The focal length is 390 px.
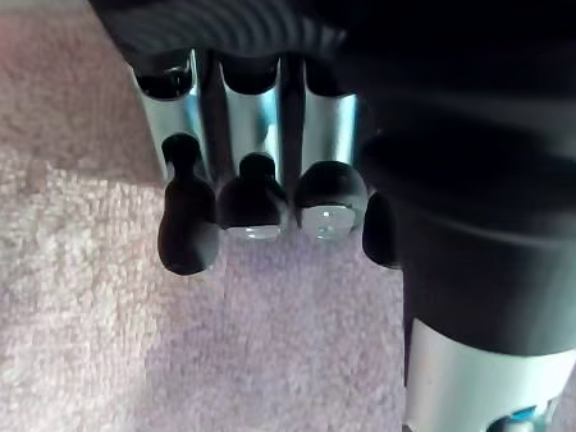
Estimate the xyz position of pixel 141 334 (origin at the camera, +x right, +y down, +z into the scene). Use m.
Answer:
(-0.048, 0.039, 0.132)

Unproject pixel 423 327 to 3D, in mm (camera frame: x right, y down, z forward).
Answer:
(24, 20, 64)

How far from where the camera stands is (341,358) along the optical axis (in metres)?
0.123

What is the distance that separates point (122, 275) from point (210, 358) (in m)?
0.040

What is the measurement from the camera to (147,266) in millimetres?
134

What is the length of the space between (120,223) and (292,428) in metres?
0.088

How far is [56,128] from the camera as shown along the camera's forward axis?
0.136m

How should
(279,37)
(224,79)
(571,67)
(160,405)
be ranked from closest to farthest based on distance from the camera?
(571,67), (279,37), (224,79), (160,405)

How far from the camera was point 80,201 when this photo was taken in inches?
5.36

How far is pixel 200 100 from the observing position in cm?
11.7

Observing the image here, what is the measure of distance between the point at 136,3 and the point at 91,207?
3.24 inches

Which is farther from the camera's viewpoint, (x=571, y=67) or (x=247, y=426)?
(x=247, y=426)

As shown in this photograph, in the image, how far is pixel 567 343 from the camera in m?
0.054

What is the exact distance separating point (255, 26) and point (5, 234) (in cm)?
11.4

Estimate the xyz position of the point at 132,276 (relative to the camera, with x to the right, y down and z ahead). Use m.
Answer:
(-0.051, 0.020, 0.134)

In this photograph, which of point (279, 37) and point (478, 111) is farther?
point (279, 37)

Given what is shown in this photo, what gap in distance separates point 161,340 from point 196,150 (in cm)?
6.3

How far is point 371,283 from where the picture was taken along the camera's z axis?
124 mm

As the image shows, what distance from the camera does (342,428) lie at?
0.390ft

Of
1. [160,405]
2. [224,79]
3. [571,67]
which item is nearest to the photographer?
[571,67]

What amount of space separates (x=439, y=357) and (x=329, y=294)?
6.5cm

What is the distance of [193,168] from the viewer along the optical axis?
0.124 meters

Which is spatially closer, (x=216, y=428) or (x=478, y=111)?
(x=478, y=111)
